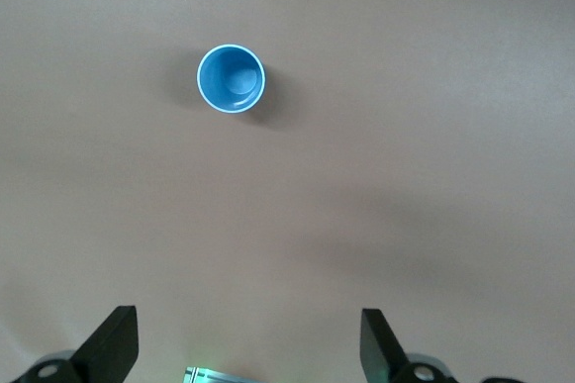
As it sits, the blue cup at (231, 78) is 83 millimeters tall.
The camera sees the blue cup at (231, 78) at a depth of 545 millimeters.
